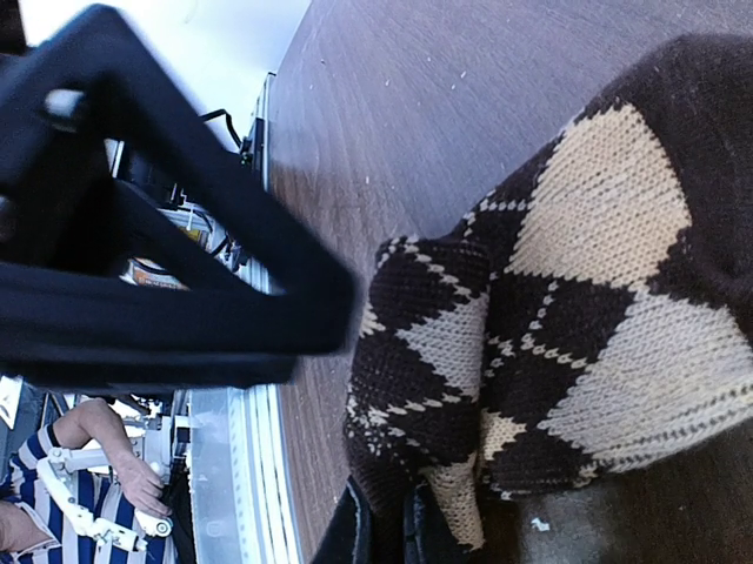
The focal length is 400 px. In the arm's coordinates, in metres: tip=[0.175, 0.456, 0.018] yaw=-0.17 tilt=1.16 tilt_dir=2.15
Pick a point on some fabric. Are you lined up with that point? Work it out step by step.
Fabric: pixel (555, 346)
Where the gripper would land, going straight down: (437, 484)
Gap right in the picture: about 0.046 m
Gap up in the picture: about 0.032 m
Picture right, in the arm's axes = (cos(yaw), sin(yaw)) = (cos(-0.17), sin(-0.17)) = (0.986, -0.169)
Picture up, in the arm's axes = (-sin(yaw), cos(yaw)) = (0.169, 0.986)
Move = gap right * picture right + gap up * picture up = 0.046 * (0.986, -0.169) + 0.032 * (0.169, 0.986) = (0.051, 0.024) m
New position = tip + move = (0.175, 0.456) + (0.051, 0.024) = (0.226, 0.480) m
Distance to move = sqrt(0.051^2 + 0.024^2) = 0.056 m
Lined up (within 0.02 m)? 0.056 >= 0.02, so no
